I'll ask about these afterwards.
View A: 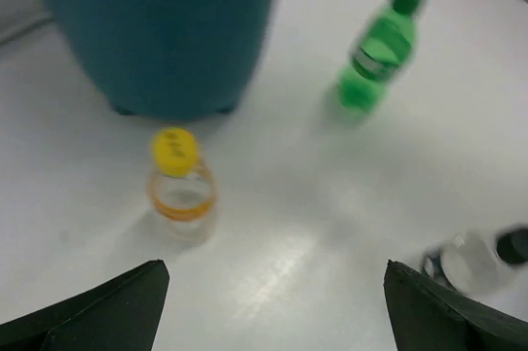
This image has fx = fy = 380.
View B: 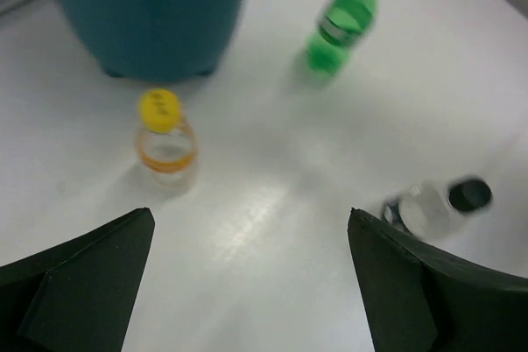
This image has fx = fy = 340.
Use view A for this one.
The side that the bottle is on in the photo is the right.
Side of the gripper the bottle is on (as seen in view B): right
